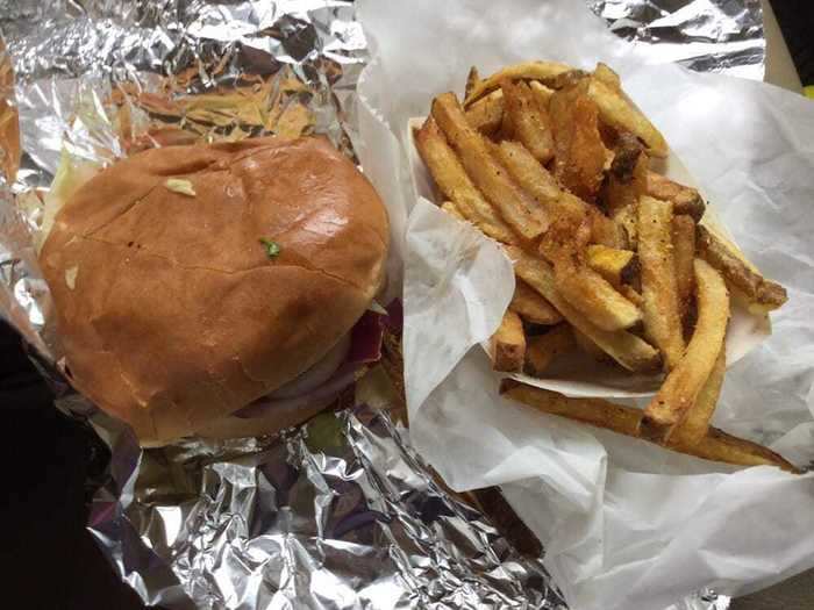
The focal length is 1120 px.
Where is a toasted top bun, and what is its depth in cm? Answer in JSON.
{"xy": [211, 274], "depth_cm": 36.1}
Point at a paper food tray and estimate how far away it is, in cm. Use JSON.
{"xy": [598, 372], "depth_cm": 36.7}
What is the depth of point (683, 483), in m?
0.354
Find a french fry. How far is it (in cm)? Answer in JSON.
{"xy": [630, 425], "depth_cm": 34.4}
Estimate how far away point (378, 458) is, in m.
0.398
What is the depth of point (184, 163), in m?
0.393
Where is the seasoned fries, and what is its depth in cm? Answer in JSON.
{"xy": [597, 250], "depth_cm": 34.1}
